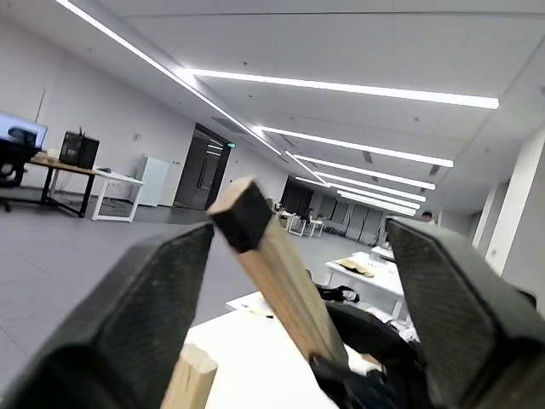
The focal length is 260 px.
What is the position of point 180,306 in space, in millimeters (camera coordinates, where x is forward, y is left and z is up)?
(74, 29, -25)

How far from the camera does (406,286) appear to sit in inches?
3.24

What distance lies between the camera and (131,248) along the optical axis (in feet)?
0.22

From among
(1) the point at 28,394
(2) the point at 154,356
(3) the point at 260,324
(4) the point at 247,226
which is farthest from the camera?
(3) the point at 260,324

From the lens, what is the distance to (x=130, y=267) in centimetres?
6.2

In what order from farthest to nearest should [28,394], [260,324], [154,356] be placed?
[260,324] → [154,356] → [28,394]

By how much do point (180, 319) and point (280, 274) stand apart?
6.7cm

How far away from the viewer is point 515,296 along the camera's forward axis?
0.05 metres

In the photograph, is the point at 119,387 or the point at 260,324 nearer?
the point at 119,387

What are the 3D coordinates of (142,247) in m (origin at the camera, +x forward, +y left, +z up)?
(0.068, 0.036, -0.008)

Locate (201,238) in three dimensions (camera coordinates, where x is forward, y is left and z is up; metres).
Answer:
(0.089, 0.028, -0.007)

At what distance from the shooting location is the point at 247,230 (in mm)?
113

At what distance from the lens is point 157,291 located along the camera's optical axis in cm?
6.4

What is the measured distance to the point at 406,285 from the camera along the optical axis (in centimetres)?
8.2

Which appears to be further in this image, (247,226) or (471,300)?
(247,226)

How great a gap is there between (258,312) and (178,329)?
2.788 feet

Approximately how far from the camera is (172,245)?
0.07 metres

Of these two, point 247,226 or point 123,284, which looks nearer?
point 123,284

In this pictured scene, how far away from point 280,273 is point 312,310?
43mm

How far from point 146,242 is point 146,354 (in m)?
0.03

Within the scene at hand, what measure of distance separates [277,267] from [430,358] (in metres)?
0.08

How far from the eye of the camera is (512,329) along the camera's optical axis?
46mm
